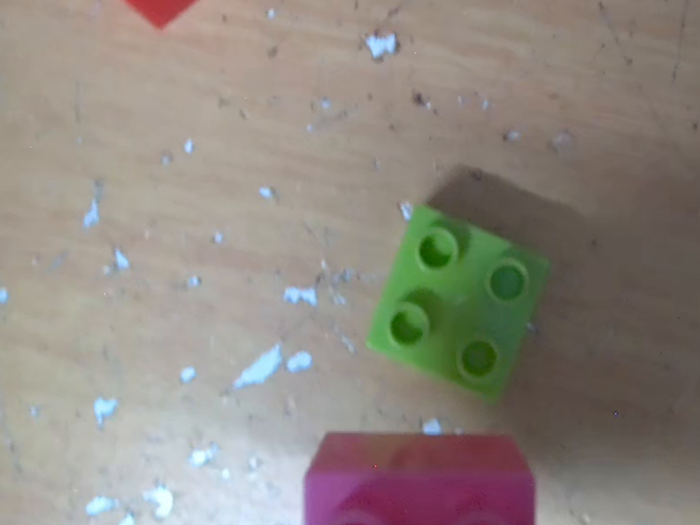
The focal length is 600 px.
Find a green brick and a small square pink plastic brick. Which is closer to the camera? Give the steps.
Green brick: at (466, 282), depth ~ 12.9 cm
Small square pink plastic brick: at (419, 507), depth ~ 7.8 cm
Depths: 7.8 < 12.9
Closer: small square pink plastic brick
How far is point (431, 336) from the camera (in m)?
0.129
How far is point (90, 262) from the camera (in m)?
0.152
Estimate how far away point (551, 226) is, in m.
0.147
